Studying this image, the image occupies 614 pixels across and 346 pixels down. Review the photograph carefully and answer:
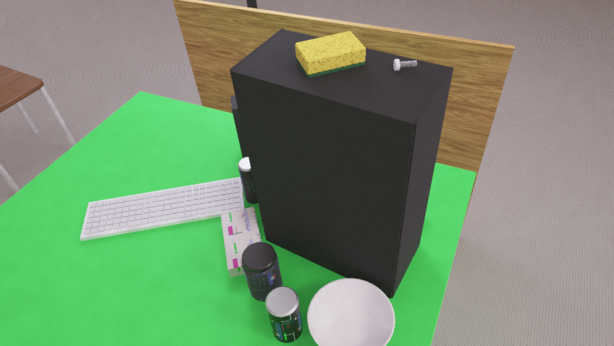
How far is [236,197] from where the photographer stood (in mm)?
1212

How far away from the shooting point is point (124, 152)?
1.41 metres

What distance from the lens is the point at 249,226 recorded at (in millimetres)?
1110

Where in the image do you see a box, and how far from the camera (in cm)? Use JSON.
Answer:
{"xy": [238, 237], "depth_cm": 108.9}

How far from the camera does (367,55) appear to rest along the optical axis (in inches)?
30.73

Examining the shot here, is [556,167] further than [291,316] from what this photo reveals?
Yes

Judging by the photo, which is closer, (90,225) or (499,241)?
(90,225)

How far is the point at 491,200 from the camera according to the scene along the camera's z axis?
6.810 ft

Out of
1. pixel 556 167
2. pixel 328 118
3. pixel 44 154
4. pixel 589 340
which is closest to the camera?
pixel 328 118

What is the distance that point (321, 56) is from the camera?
0.72 metres

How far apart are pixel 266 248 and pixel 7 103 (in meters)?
1.86

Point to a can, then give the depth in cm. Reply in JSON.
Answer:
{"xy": [284, 314], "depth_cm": 84.1}

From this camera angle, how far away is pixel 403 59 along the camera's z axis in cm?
76.5

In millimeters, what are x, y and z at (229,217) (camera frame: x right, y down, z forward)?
(-200, 115, 1137)

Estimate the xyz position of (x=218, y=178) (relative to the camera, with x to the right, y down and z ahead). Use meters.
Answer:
(-0.259, 0.015, 1.294)

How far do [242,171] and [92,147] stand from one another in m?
0.63

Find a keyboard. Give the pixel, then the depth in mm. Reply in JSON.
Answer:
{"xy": [162, 208], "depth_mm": 1199}

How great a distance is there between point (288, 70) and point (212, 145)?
699 mm

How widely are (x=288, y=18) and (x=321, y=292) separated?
99.8 cm

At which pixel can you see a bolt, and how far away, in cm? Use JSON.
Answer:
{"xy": [403, 64], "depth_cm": 73.0}

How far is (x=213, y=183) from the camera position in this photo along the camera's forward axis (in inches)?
49.39
